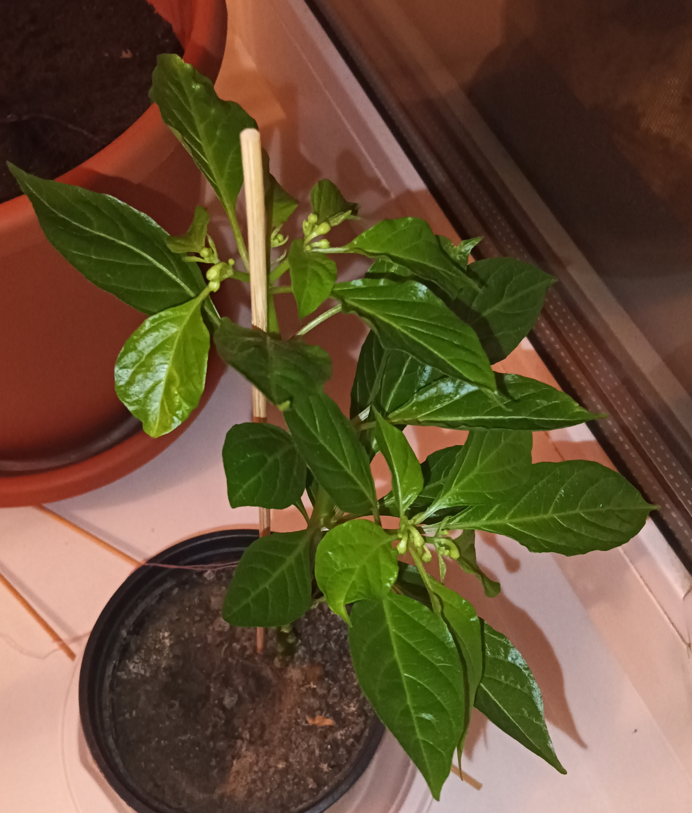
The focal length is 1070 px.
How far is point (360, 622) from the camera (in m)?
0.52
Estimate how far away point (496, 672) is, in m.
0.56
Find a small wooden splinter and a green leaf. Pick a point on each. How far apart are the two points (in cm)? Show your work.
Small wooden splinter: pixel (256, 276), depth ≈ 47.4 cm
Green leaf: pixel (491, 411), depth ≈ 51.8 cm
Difference in the image plane ≈ 12.4 cm
Depth difference = 51.8 - 47.4 = 4.4 cm
Total distance = sqrt(difference in the image plane^2 + depth difference^2) = sqrt(12.4^2 + 4.4^2) = 13.2 cm
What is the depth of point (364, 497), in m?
0.53
